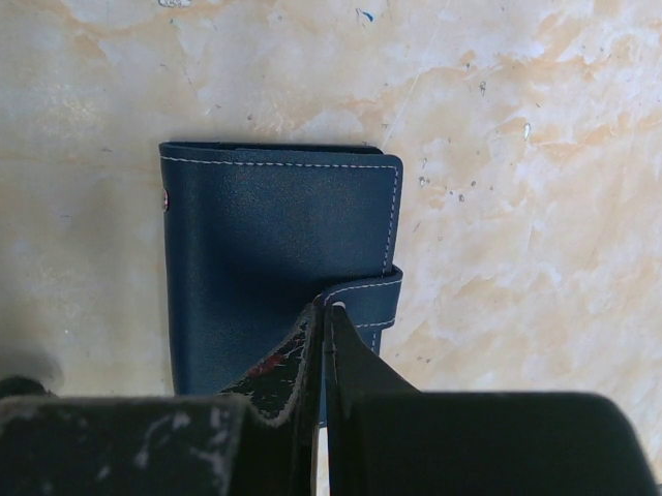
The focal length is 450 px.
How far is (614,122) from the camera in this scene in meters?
0.200

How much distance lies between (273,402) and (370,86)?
0.114 m

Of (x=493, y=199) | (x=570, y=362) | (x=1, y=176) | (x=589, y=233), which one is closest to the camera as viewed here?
(x=1, y=176)

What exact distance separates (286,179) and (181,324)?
0.059 m

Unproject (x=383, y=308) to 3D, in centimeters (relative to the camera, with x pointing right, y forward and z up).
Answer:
(2.0, 16.7, -2.3)

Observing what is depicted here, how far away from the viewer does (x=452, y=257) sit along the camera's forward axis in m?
0.189

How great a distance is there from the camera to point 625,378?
0.277m

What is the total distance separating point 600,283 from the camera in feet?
0.770

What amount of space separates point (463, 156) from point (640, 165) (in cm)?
10.9

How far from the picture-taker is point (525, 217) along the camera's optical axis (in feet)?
0.650

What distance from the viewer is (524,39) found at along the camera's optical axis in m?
0.168

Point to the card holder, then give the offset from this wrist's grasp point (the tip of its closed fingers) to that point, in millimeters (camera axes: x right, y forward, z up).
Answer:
(271, 248), offset (-17, -5, 21)

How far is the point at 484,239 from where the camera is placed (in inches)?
7.59

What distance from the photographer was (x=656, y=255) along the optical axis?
246 millimetres

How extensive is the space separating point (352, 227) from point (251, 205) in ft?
0.115

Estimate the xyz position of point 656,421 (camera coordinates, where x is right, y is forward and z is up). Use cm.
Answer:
(23.3, 31.2, -12.4)

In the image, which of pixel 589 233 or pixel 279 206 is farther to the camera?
pixel 589 233

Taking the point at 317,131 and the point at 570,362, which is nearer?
the point at 317,131
